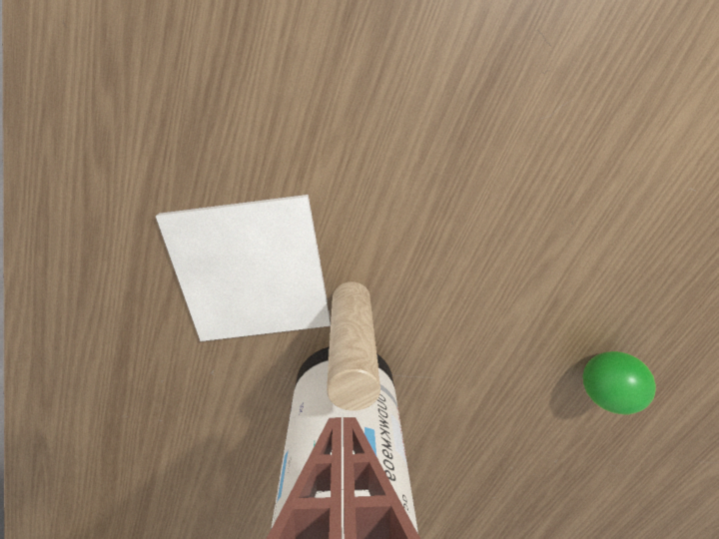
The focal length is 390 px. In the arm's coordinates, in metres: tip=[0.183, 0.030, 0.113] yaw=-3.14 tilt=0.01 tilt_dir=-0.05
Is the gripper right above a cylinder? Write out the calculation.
Cylinder: pixel (353, 349)
Going straight down, the gripper lands at: (342, 380)
Error right in the image: about 0.005 m
Error up in the image: about 0.006 m
Image right, in the arm's axes = (cos(yaw), sin(yaw)) = (cos(-3.14), sin(-3.14)) = (-1.000, -0.002)
Image up, in the arm's axes = (-sin(yaw), cos(yaw)) = (0.002, -1.000)
Move = error right * image right + error up * image up = 0.005 * (-1.000, -0.002) + 0.006 * (0.002, -1.000) = (-0.005, -0.006) m
Goal = tip + move = (0.183, 0.030) + (-0.005, -0.006) = (0.178, 0.024) m
Length of the move = sqrt((-0.005)^2 + (-0.006)^2) = 0.008 m
Lined up (within 0.02 m)? 0.008 < 0.02, so yes
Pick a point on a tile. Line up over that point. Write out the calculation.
Tile: pixel (248, 267)
Going straight down, the gripper lands at: (342, 380)
Error right in the image: about -0.056 m
Error up in the image: about 0.017 m
Image right, in the arm's axes = (cos(yaw), sin(yaw)) = (cos(-3.14), sin(-3.14)) = (-1.000, -0.002)
Image up, in the arm's axes = (-sin(yaw), cos(yaw)) = (0.002, -1.000)
Move = error right * image right + error up * image up = -0.056 * (-1.000, -0.002) + 0.017 * (0.002, -1.000) = (0.056, -0.017) m
Goal = tip + move = (0.183, 0.030) + (0.056, -0.017) = (0.239, 0.013) m
Length of the move = sqrt(0.056^2 + (-0.017)^2) = 0.059 m
Already lined up (within 0.02 m)? 0.059 >= 0.02, so no
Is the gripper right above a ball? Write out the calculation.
Ball: pixel (619, 382)
Going straight down, the gripper lands at: (342, 380)
Error right in the image: about 0.170 m
Error up in the image: about -0.047 m
Image right, in the arm's axes = (cos(yaw), sin(yaw)) = (cos(-3.14), sin(-3.14)) = (-1.000, -0.002)
Image up, in the arm's axes = (-sin(yaw), cos(yaw)) = (0.002, -1.000)
Move = error right * image right + error up * image up = 0.170 * (-1.000, -0.002) + (-0.047) * (0.002, -1.000) = (-0.170, 0.047) m
Goal = tip + move = (0.183, 0.030) + (-0.170, 0.047) = (0.013, 0.077) m
Length of the move = sqrt((-0.170)^2 + 0.047^2) = 0.176 m
Lined up (within 0.02 m)? 0.176 >= 0.02, so no
